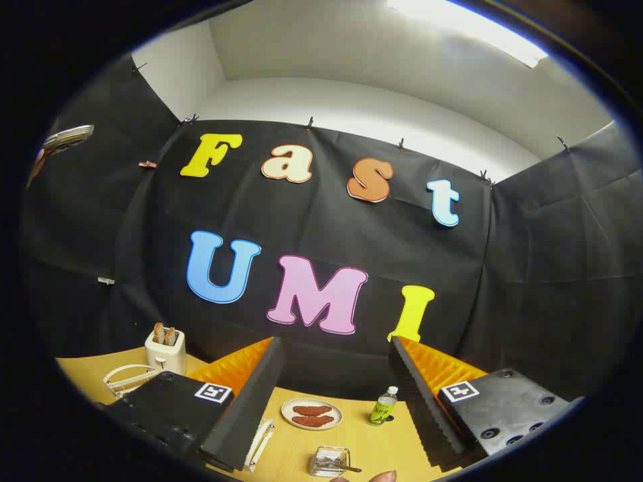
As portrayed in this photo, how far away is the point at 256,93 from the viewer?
1279 mm

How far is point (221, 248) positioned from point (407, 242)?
0.788 metres

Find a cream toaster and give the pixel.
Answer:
(165, 349)

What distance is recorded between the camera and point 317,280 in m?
0.837

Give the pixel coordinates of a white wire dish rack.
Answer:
[127, 378]

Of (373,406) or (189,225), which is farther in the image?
(189,225)

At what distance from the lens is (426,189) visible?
96.2cm

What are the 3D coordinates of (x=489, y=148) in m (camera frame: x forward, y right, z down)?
(1.210, 1.305, -0.872)

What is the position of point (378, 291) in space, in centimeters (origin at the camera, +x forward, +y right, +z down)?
(83.6, 22.7, 23.2)

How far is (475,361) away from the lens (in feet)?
2.213

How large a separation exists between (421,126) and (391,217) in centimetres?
92.1

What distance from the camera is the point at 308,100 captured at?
124.2cm

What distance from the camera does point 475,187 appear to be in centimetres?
98.9

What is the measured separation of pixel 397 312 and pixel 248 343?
2.066 feet

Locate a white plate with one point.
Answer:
(311, 414)

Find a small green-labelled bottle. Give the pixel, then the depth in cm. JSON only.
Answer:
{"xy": [383, 406], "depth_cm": 43.8}

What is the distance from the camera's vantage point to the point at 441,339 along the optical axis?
2.605 feet

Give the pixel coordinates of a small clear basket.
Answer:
(329, 462)

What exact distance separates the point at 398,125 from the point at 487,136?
91.6 centimetres

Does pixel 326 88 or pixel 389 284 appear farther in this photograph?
pixel 326 88

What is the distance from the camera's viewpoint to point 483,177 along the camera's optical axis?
101.6 cm

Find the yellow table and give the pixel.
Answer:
(368, 445)

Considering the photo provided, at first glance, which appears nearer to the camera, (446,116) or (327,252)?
(327,252)
